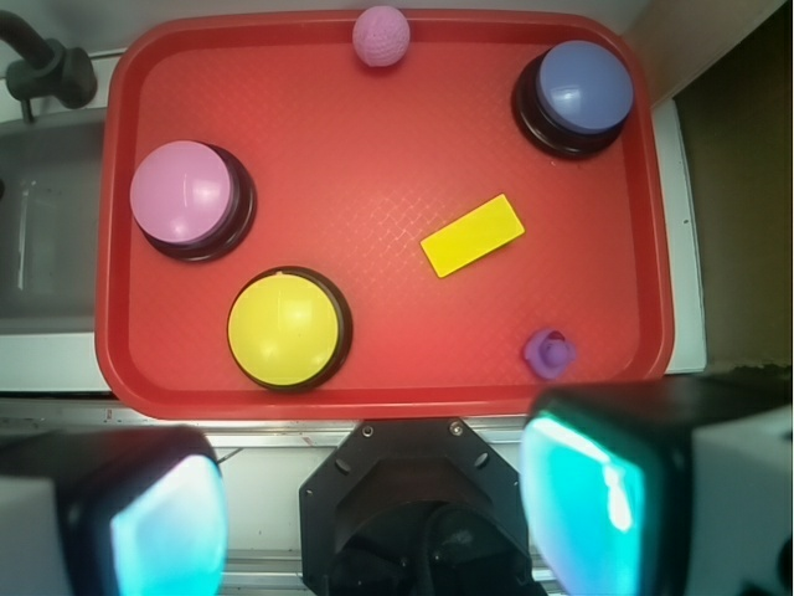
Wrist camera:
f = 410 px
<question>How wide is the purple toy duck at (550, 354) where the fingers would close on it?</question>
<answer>I'd put it at 3.2 cm.</answer>
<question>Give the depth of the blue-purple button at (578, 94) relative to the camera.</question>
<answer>It's roughly 27.3 cm from the lens.</answer>
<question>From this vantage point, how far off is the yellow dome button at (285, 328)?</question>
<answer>The camera is 25.8 cm from the yellow dome button at (285, 328).</answer>
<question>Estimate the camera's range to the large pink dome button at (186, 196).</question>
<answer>I'd say 26.5 cm.</answer>
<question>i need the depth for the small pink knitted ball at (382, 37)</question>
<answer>Somewhere near 28.0 cm.</answer>
